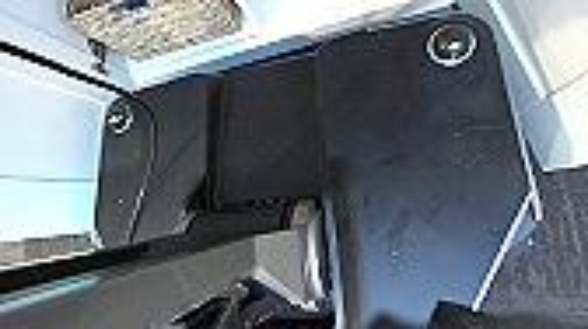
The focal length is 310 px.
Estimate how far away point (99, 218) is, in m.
0.523
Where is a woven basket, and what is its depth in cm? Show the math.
Pixel: (145, 29)
Endpoints: (78, 29), (236, 29)
Size in the image = 236 - 78 = 158 px
True size ≈ 31.9 cm
Depth = focal length * true size / size in the image = 310 * 31.9 / 158 = 62.6 cm
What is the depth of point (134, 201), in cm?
50.5
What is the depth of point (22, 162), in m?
0.526
